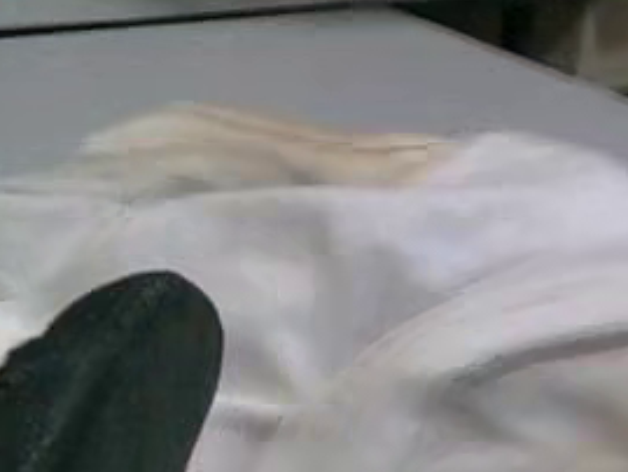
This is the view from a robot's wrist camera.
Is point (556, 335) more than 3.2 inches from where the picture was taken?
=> Yep.
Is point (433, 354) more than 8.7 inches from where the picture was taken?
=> Nope.
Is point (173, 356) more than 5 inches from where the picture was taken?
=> Nope.
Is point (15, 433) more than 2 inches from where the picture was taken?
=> Yep.
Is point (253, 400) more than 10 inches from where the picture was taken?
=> Nope.
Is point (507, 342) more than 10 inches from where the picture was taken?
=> Nope.
